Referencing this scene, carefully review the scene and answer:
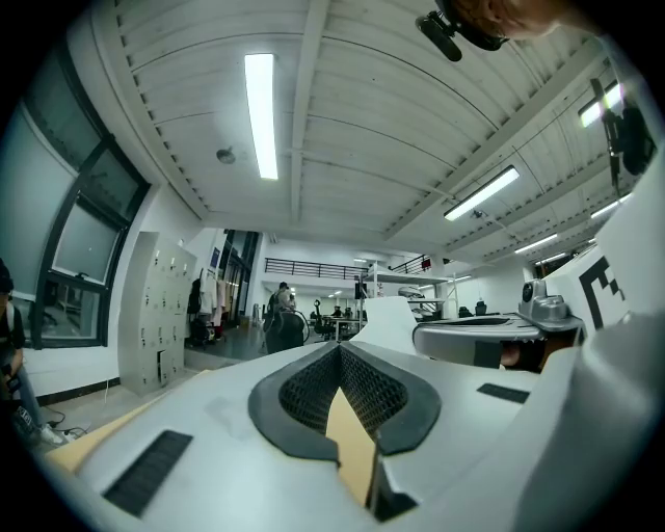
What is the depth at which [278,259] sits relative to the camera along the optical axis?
15.870 feet

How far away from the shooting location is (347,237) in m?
3.045

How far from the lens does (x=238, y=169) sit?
5.583 feet

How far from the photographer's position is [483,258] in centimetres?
380.2

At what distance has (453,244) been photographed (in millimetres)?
3353

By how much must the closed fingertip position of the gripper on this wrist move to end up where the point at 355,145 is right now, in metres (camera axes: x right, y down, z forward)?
(0.196, -1.337, 1.348)

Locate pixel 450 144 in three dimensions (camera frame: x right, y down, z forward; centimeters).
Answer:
(122.6, -130.2, 123.8)

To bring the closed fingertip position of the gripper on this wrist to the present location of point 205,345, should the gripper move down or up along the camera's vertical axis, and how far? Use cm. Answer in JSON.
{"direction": "down", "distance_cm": 151.9}

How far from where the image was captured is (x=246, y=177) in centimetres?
184.2

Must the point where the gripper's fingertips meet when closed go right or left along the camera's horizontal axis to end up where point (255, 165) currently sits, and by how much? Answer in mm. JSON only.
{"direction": "left", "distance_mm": 1036}

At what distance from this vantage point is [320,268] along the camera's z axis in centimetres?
498.2

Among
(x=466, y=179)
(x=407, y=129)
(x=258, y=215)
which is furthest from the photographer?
(x=258, y=215)

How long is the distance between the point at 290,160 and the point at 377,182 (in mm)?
1146

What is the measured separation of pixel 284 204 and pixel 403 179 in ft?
6.054

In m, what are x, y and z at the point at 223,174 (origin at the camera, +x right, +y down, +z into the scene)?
(-1.554, -1.258, 1.727)

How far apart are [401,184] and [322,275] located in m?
3.620

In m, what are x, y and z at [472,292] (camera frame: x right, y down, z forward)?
(4.519, 0.915, 4.296)

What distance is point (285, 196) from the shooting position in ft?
7.452

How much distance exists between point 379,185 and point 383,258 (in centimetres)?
370.3

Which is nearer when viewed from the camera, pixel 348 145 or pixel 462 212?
pixel 348 145

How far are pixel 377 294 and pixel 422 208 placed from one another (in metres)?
1.514

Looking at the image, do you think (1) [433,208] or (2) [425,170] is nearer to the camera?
(2) [425,170]

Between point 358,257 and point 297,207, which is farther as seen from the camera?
point 358,257

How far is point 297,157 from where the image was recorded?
1407 mm

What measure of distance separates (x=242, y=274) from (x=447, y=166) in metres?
5.584

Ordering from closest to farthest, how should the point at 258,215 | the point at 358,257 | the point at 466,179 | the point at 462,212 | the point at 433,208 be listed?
1. the point at 466,179
2. the point at 462,212
3. the point at 433,208
4. the point at 258,215
5. the point at 358,257

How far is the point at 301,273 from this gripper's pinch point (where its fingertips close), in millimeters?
4882
